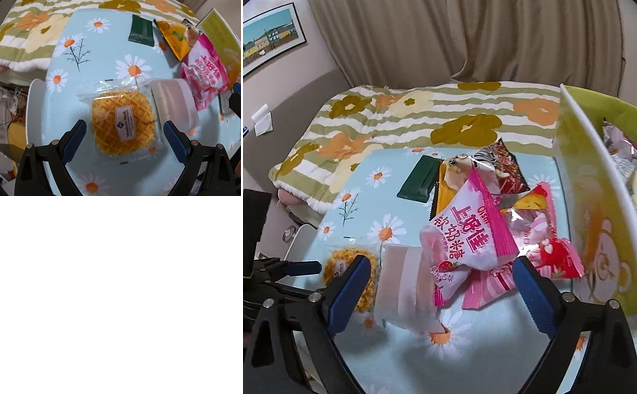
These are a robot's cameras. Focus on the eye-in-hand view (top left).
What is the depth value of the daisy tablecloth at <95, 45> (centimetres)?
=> 16.5 cm
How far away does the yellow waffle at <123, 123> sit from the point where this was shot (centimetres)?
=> 11.8 cm
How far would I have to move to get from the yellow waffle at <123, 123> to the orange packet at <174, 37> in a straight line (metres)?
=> 0.181 m
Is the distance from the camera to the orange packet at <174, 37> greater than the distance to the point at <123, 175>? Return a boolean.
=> true
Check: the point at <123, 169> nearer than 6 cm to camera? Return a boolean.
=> false
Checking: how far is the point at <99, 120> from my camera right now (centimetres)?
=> 11.9 cm
